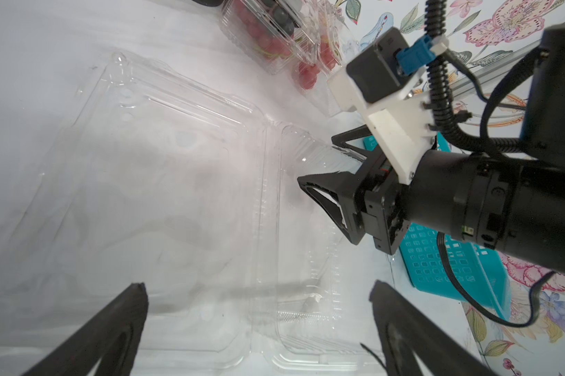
Which horizontal and vertical shift centers the end effector on the container at (x=269, y=8) (centimeters)?
0.9 right, 11.7 up
Tell me whether the jaws would still fall short of the container at (x=269, y=8) once pushed 10 cm along their axis. Answer yes or no.
yes
Is the teal perforated basket at (x=480, y=273) sitting left or right of the fingertips?
right
